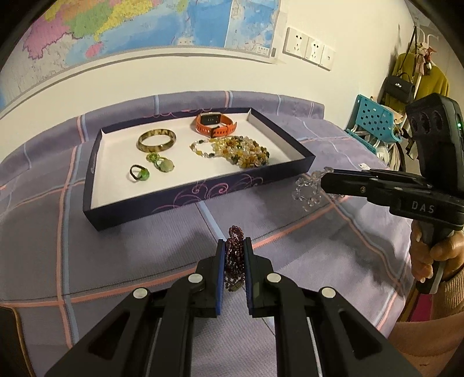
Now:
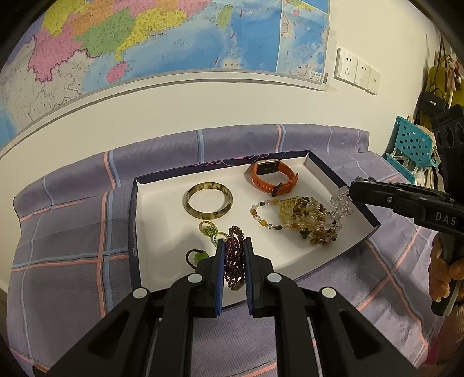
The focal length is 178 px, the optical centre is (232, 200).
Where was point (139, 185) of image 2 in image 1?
[103, 133]
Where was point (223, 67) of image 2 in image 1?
[178, 44]
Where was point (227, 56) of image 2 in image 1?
[182, 35]
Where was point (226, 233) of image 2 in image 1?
[167, 159]
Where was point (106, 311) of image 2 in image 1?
[62, 224]
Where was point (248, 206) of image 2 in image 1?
[189, 144]
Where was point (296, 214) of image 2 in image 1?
[228, 146]
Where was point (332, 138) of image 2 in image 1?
[281, 104]
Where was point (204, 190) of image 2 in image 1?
[154, 136]
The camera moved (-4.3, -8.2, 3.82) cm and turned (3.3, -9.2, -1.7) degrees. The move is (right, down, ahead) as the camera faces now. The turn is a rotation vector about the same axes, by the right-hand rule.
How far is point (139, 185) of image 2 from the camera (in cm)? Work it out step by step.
Same point in image 1: (103, 133)
Lens distortion: too large to triangulate
Estimated depth ~ 22.5 cm
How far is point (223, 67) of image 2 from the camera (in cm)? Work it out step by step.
Same point in image 1: (178, 44)
Lens distortion: too large to triangulate
Estimated depth ~ 23.6 cm
